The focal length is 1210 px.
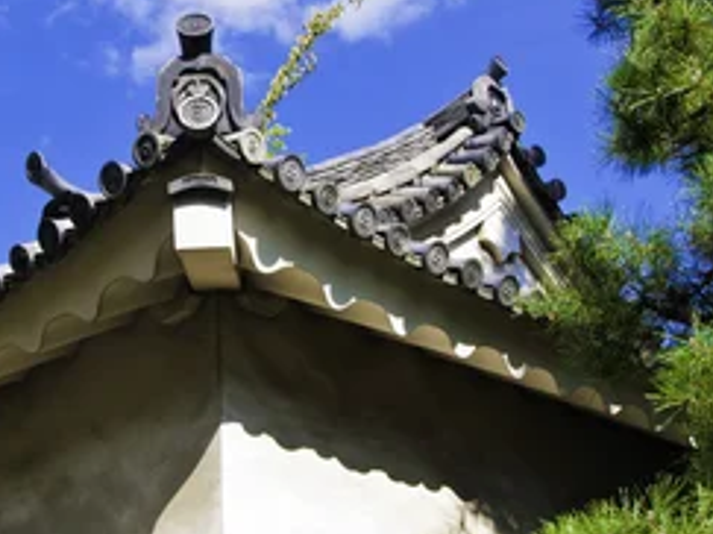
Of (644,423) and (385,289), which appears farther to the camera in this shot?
(644,423)

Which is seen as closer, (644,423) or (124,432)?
(124,432)

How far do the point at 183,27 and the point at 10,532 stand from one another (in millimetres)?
2723

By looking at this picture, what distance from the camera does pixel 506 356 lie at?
17.9ft

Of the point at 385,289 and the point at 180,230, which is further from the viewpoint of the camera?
the point at 385,289

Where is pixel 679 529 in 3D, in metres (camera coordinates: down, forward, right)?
(0.81, 3.93, 0.98)

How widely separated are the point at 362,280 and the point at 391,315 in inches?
8.4

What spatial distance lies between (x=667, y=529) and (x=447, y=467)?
6.66 feet

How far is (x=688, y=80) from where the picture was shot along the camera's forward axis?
4749 millimetres

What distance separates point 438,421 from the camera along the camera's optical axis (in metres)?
5.95

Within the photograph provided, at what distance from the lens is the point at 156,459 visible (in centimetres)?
499

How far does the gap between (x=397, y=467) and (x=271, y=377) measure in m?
0.84

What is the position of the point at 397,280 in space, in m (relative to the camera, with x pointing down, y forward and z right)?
(0.05, 4.96, 0.16)

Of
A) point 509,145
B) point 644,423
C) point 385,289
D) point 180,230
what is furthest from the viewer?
point 509,145

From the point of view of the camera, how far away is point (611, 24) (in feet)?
20.0

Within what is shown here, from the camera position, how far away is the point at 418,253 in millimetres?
4808

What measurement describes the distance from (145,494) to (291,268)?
121cm

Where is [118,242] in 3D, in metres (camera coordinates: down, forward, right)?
(-0.09, 4.52, -0.90)

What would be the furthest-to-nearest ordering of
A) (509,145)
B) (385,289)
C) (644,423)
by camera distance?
(509,145)
(644,423)
(385,289)

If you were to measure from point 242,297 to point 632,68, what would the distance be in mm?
1828

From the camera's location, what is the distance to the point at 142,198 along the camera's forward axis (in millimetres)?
4327

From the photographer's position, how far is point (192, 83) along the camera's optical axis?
407 centimetres

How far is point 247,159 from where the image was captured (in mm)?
4089
